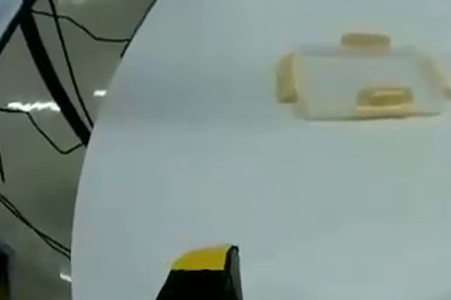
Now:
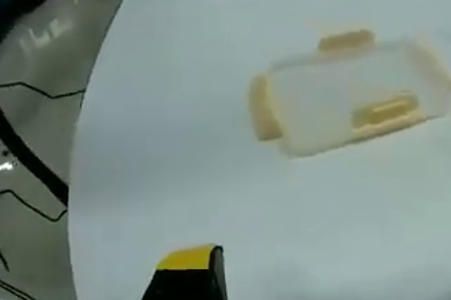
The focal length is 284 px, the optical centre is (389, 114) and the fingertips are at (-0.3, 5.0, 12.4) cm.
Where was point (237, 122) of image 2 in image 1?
[261, 85]
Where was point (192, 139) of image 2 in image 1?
[221, 91]
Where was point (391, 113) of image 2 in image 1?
[390, 100]
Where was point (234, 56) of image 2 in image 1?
[270, 36]
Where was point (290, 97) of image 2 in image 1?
[311, 74]
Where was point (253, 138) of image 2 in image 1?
[273, 99]
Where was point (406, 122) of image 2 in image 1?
[402, 112]
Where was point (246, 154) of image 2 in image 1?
[264, 111]
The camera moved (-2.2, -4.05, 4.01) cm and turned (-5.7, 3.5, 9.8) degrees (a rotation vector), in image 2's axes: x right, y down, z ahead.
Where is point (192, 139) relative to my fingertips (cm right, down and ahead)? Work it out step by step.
Same point in image 1: (221, 91)
Lens distortion: too large to triangulate
Estimated depth: about 20.5 cm
Right of the camera: about -17.3 cm
Down from the camera: about 2.2 cm
From the fingertips = (right, down, depth) - fingertips = (-17.3, 2.2, 20.5) - (-0.3, 5.0, 12.4) = (-17.0, -2.8, 8.1) cm
If I closed now, would that point be between the fingertips? no
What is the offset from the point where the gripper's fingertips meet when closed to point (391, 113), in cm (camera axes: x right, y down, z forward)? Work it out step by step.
Same point in image 1: (390, 100)
Lens distortion: small
Corrected for the turn = (390, 100) rotated by (5.7, -3.5, -9.8) degrees = (368, 73)
Disparity in y = 73 - 113 = -40 px
Pixels from centre = 73 - 114 = -41 px
Depth = (focal length * move down - pixels from centre * move ahead) / disparity = (284 * (-4.05) - (-41) * 4.01) / (-40) = (-1150.2 - (-164.41)) / (-40) = -985.79 / (-40) = 24.6 cm
Right of the camera = (x - centre x) * depth / focal length = (391 - 389) * 24.6 / 284 = 0.2 cm
Down from the camera = (y - centre y) * depth / focal length = (113 - 114) * 24.6 / 284 = -0.1 cm
From the fingertips = (right, down, depth) - fingertips = (0.2, -0.1, 24.6) - (-0.3, 5.0, 12.4) = (0.5, -5.1, 12.2) cm
If I closed now, would that point be between the fingertips? no
